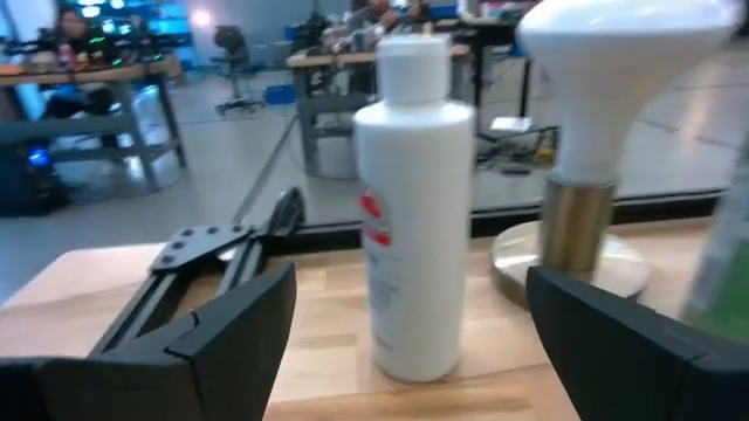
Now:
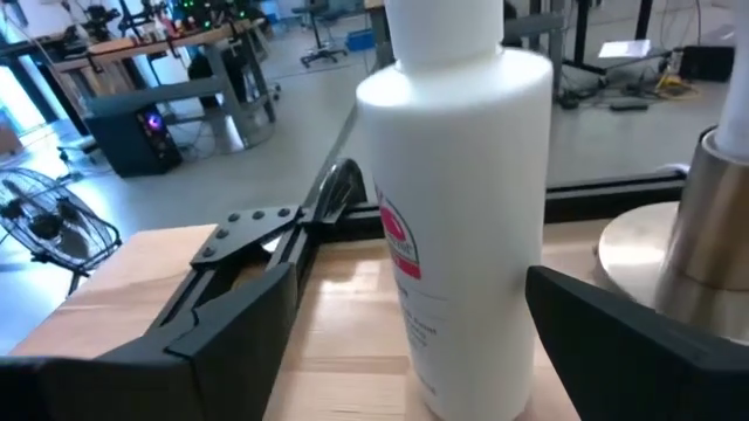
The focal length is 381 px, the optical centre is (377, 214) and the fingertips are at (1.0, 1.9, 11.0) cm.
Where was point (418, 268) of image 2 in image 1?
[390, 237]
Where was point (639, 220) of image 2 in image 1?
[516, 234]
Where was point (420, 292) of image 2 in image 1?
[390, 257]
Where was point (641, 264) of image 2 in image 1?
[521, 262]
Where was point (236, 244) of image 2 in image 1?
[193, 254]
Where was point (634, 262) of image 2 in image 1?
[516, 261]
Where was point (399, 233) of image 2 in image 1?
[377, 212]
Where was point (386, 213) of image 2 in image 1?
[367, 200]
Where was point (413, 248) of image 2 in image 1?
[387, 222]
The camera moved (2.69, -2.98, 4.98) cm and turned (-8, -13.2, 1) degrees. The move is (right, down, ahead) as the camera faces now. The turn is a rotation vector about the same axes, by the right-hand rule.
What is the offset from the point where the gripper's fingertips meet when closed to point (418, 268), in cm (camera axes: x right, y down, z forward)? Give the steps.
Match in image 1: (390, 237)
Lens distortion: small
With the camera's turn undone = (390, 237) rotated by (8, 13.2, -1) degrees = (480, 182)
Parallax in y = 182 - 268 = -86 px
Pixels from centre = 182 - 214 = -32 px
Depth = (focal length * move down - pixels from centre * move ahead) / parallax = (381 * (-2.98) - (-32) * 4.98) / (-86) = (-1135.38 - (-159.36)) / (-86) = -976.02 / (-86) = 11.3 cm
Right of the camera = (x - centre x) * depth / focal length = (418 - 377) * 11.3 / 381 = 1.2 cm
Down from the camera = (y - centre y) * depth / focal length = (268 - 214) * 11.3 / 381 = 1.6 cm
Offset = (right, down, depth) - fingertips = (1.2, 1.6, 11.3) - (1.0, 1.9, 11.0) = (0.2, -0.3, 0.3) cm
Between the fingers? maybe
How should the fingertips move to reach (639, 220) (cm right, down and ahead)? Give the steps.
Match in image 1: (516, 234)
Lens distortion: small
With the camera's turn undone = (516, 234) rotated by (8, 13.2, -1) degrees = (627, 176)
Parallax in y = 176 - 220 = -44 px
Pixels from centre = 176 - 214 = -38 px
Depth = (focal length * move down - pixels from centre * move ahead) / parallax = (381 * (-2.98) - (-38) * 4.98) / (-44) = (-1135.38 - (-189.24)) / (-44) = -946.14 / (-44) = 21.5 cm
Right of the camera ≈ 14.9 cm
Down from the camera ≈ 0.4 cm
Offset = (right, down, depth) - fingertips = (14.9, 0.4, 21.5) - (1.0, 1.9, 11.0) = (13.9, -1.5, 10.5) cm
Between the fingers? no
